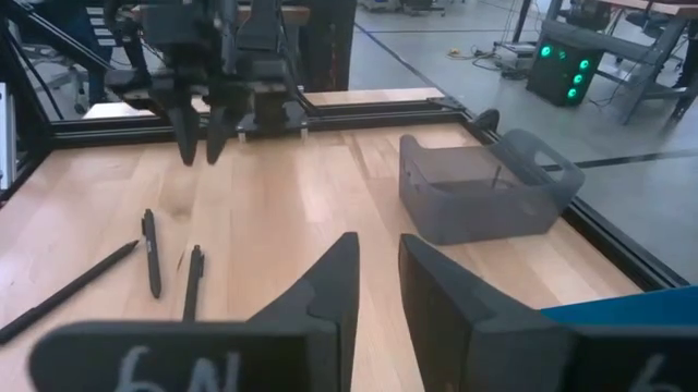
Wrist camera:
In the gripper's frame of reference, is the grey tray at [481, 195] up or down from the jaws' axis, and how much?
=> In the gripper's own frame, the vertical correction needed to align with the grey tray at [481, 195] is 8.1 cm down.
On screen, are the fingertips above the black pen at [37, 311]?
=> Yes.
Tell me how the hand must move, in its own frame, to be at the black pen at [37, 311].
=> Go 29.7 cm left, 15.8 cm down and 16.6 cm forward.
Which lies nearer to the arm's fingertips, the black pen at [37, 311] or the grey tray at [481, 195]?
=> Pretty sure it's the grey tray.
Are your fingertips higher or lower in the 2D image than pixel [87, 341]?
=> In the 2D image, the fingertips appear higher than pixel [87, 341].
